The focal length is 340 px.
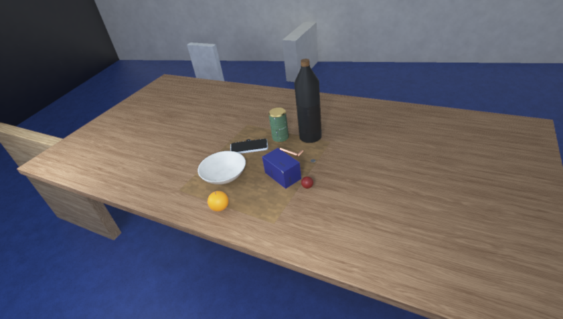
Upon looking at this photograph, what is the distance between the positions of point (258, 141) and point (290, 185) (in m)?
0.290

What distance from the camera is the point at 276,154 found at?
1148mm

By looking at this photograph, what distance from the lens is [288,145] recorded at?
1.308 metres

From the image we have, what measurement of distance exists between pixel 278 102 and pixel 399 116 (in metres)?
0.539

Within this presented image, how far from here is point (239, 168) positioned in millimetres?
1208

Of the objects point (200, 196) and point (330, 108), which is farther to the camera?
point (330, 108)

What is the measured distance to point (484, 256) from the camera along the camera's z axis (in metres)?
0.847

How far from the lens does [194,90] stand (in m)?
1.789

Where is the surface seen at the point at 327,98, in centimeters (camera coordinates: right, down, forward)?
(21.2, -28.2, 156.3)

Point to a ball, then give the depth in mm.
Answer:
(307, 182), 1082 mm

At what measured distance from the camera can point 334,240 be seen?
3.064ft

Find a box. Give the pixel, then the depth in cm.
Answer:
(281, 167), 109.0 cm

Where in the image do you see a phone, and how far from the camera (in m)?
[249,146], 1.315 m

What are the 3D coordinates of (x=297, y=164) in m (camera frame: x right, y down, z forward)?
(0.050, 0.016, 1.098)

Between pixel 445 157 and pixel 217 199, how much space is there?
2.530 feet

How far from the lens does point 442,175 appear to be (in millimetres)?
1084

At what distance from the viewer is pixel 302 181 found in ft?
3.581

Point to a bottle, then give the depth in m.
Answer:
[308, 104], 1.198 m

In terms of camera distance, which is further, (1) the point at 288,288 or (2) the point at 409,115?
(1) the point at 288,288

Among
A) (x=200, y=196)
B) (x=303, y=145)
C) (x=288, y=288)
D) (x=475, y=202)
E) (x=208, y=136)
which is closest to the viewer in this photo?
(x=475, y=202)

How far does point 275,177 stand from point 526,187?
755 mm
